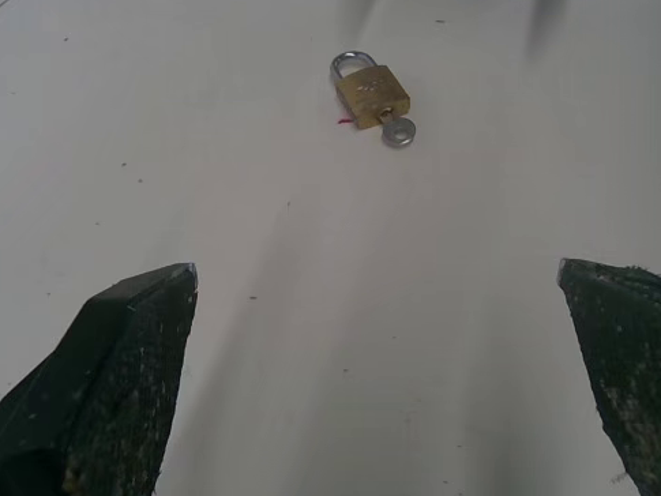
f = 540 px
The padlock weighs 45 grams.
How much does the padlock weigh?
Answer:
45 grams
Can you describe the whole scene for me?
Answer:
A brass-coloured padlock with a silver shackle rests near the top of a whitish surface, with a key sticking out of it and a small red mark beside it. Two dark, scuffed gripper fingers come in from the lower left and lower right. The surface is dotted with small dark specks and crossed by soft shadows.
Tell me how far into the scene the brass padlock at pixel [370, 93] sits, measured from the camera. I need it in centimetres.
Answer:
21
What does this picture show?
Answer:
A small brass padlock with a key in it lies on a pale, speckled surface, with two dark gripper fingers reaching in from the lower corners.
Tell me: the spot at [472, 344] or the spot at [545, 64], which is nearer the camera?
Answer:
spot at [472, 344]
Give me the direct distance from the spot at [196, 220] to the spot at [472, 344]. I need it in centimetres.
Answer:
10
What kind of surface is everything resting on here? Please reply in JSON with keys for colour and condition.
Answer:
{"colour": "whitish grey", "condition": "flat, with scattered dark specks"}
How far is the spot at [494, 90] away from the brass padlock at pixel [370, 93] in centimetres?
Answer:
5
